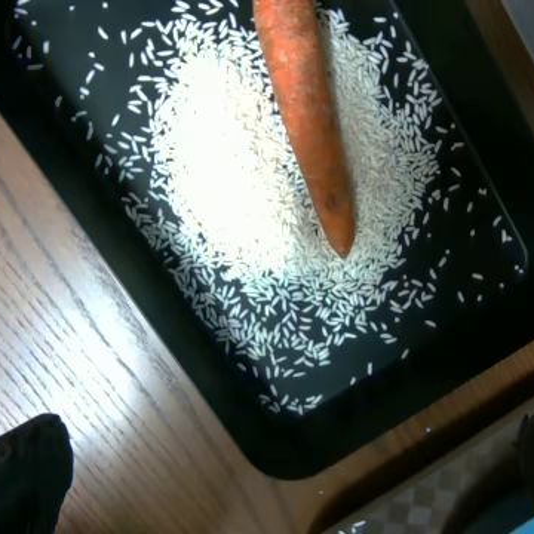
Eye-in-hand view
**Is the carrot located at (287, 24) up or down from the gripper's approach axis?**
up

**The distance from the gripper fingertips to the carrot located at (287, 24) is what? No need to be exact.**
18 cm

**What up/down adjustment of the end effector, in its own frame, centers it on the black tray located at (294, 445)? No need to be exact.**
down 12 cm

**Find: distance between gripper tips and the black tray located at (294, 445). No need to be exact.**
17 cm

